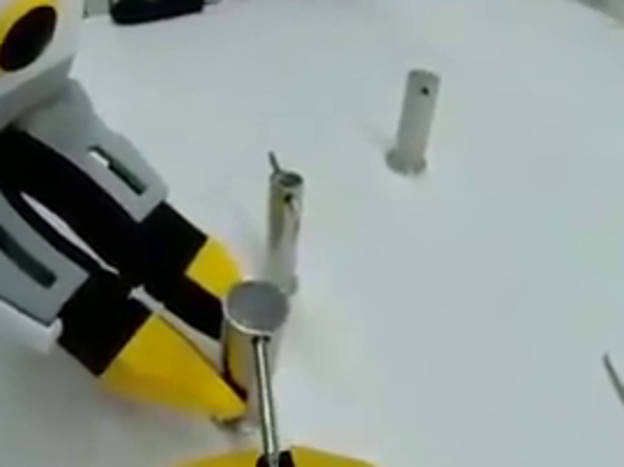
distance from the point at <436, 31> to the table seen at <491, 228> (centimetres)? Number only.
36.1

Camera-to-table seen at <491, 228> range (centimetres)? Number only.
27.8

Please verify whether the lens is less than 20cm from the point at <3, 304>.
yes

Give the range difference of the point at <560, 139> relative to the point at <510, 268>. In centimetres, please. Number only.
12.1

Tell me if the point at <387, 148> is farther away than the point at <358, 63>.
no

